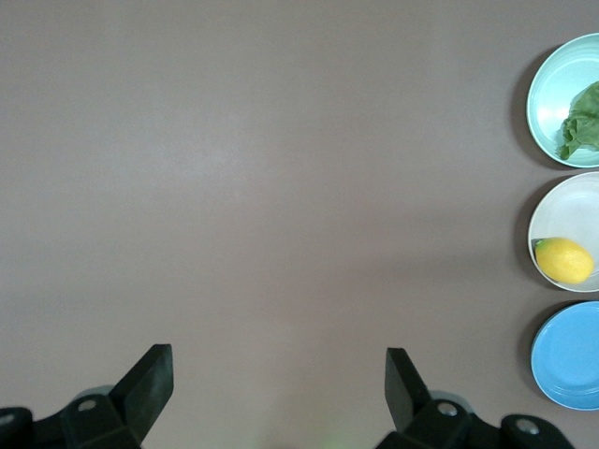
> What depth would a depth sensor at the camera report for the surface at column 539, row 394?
0.636 metres
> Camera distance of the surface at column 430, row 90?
0.578 metres
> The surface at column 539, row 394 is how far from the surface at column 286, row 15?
0.775 metres
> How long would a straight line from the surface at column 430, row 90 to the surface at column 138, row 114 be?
0.478 metres
